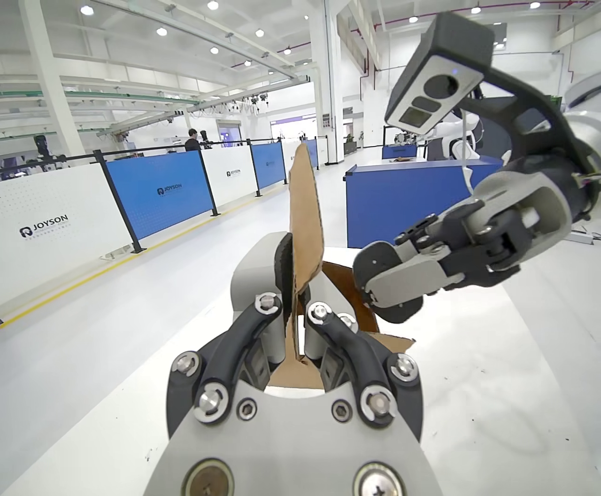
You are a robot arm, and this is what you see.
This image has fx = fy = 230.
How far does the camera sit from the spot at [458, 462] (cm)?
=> ~20 centimetres
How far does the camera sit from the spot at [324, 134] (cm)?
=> ~708 centimetres
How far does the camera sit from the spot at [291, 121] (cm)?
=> ~727 centimetres
